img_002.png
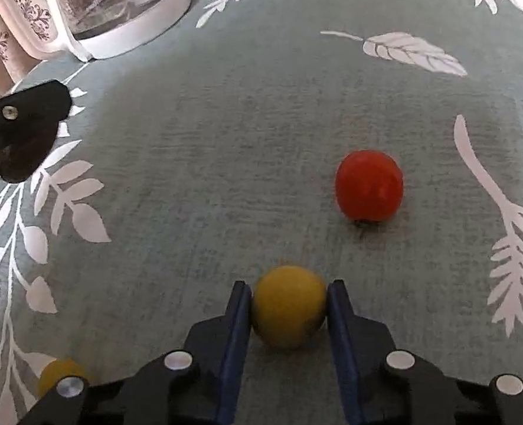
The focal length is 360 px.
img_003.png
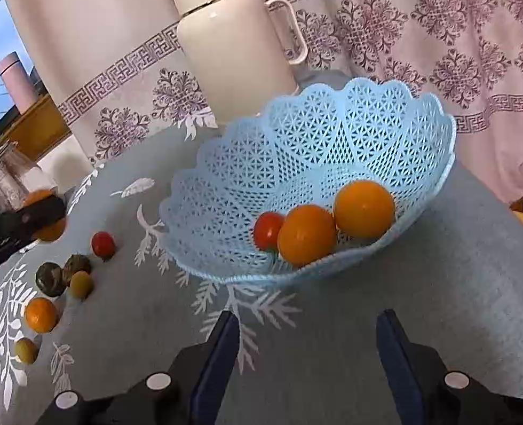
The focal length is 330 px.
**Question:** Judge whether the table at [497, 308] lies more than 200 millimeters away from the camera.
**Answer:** No

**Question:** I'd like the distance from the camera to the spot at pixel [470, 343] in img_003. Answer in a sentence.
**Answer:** Measured from the camera, the spot at pixel [470, 343] in img_003 is 117 millimeters away.

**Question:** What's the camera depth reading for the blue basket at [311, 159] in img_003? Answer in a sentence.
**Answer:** Along the camera's viewing axis, the blue basket at [311, 159] in img_003 is 296 millimeters out.

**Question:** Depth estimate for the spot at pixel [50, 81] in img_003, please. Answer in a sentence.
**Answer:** The camera sees the spot at pixel [50, 81] in img_003 at a depth of 531 millimeters.

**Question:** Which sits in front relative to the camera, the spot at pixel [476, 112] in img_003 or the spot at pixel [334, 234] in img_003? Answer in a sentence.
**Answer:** Of the spot at pixel [476, 112] in img_003 and the spot at pixel [334, 234] in img_003, nearest the camera position is the spot at pixel [334, 234] in img_003.

